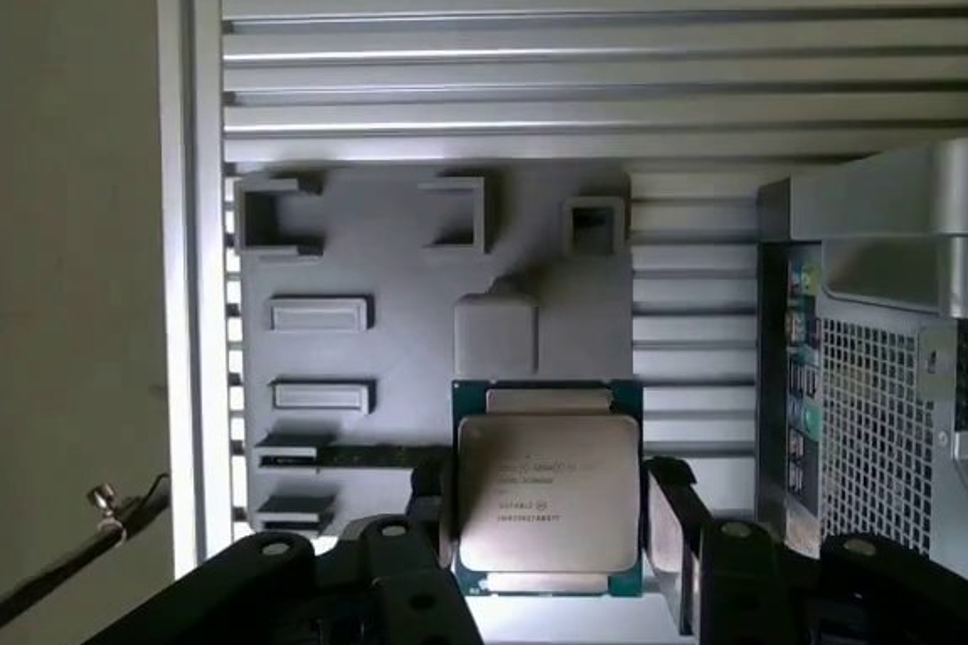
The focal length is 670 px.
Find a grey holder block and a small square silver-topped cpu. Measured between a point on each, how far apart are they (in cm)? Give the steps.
Grey holder block: at (265, 236), depth ≈ 35.0 cm
Small square silver-topped cpu: at (549, 482), depth ≈ 13.8 cm
Gap across the image ≈ 15.0 cm
Depth gap = 35.0 - 13.8 = 21.2 cm
Straight-line distance = √(gap across the image² + depth gap²) = √(15.0² + 21.2²) = 26.0 cm
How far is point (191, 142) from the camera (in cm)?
37.6
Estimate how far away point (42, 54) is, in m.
1.258
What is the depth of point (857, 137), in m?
0.359
